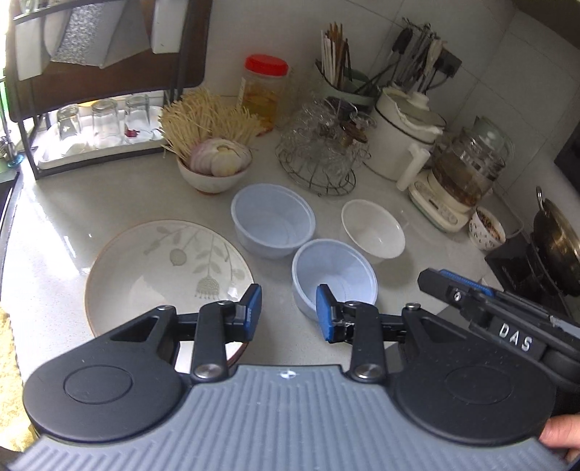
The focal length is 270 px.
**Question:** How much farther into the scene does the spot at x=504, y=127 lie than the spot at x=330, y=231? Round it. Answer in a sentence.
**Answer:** The distance from the camera to the spot at x=504, y=127 minus the distance to the spot at x=330, y=231 comes out to 0.37m.

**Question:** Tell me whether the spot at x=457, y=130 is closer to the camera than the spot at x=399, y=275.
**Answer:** no

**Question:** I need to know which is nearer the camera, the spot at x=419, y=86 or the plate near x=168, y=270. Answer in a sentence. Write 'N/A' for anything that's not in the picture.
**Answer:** Looking at the spot at x=419, y=86 and the plate near x=168, y=270, what sits nearer the lens is the plate near x=168, y=270.

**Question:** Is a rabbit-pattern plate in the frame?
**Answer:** no

